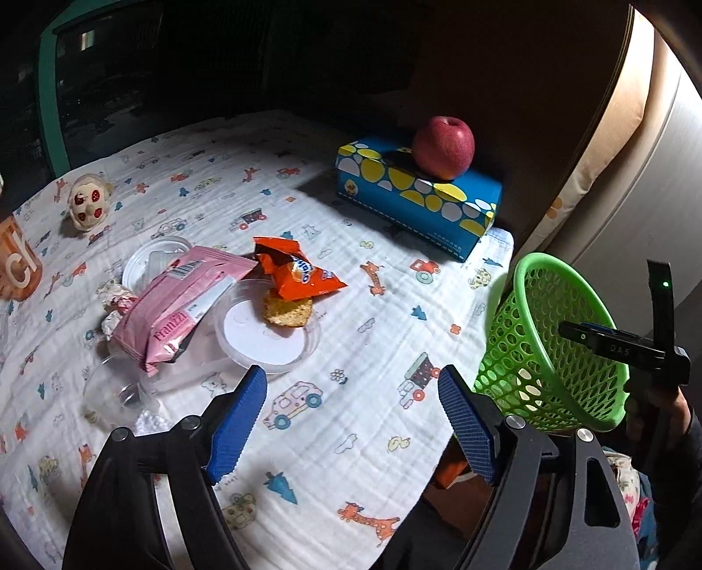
Quick check: how far is the bench at 351,307 from the blue tissue box at 417,197? Tell me briefly.
Answer: ~163 millimetres
Quick check: how far is the spot at 178,296 from the red apple at 443,146? Tell me briefly.
Answer: ~311 millimetres
Quick check: how far is the biscuit at 288,309 from the pink wrapper at 175,302? Tell me briefly.
Answer: ~101 millimetres
Quick check: how far is the spot at 137,250 from the orange snack bag at 298,272? Tell me briefly.
Answer: ~242 millimetres
Quick check: how far is the spot at 302,133 from the spot at 571,392? Tell me briefly.
Answer: ~773 millimetres
Quick check: how far is the spot at 499,307 from the spot at 196,431? Tell me briefly.
Answer: ~363 millimetres
